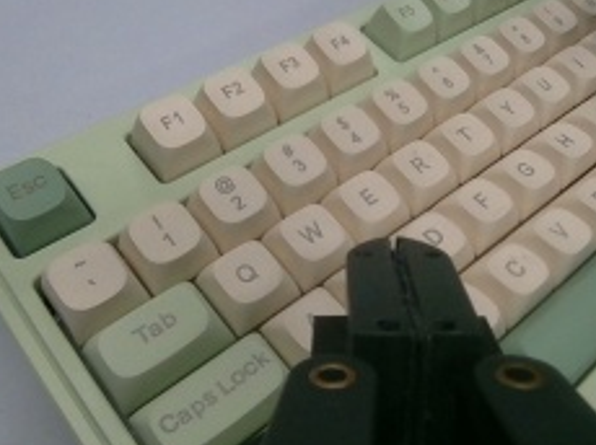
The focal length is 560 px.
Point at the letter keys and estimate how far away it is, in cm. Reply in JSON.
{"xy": [459, 138], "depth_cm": 15.9}
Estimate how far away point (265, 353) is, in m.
0.119
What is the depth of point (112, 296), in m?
0.120
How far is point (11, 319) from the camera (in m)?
0.122
